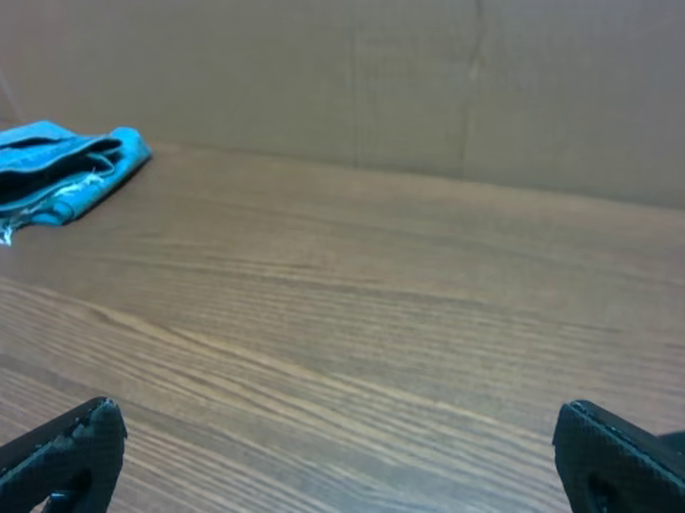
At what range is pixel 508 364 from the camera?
13.32 inches

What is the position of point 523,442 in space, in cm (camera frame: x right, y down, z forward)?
(11.1, 11.4, 28.3)

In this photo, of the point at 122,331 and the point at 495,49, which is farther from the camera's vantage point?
the point at 495,49

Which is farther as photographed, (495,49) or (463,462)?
(495,49)

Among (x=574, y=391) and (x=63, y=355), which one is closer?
(x=574, y=391)

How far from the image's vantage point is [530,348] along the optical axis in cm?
35.1

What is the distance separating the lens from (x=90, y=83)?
75.8 centimetres

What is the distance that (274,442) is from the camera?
285 millimetres

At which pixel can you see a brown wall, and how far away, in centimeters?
(458, 71), 55.5 centimeters

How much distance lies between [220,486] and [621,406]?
0.26 metres

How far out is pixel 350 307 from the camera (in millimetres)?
396

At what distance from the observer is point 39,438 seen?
0.07m

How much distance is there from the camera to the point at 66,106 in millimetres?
806

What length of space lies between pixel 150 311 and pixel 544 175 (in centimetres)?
48.4

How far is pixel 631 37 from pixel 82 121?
83.3 centimetres

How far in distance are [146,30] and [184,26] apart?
7.0 cm

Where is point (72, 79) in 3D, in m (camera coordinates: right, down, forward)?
(-0.456, -0.300, 0.770)

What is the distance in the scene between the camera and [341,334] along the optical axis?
0.37 metres
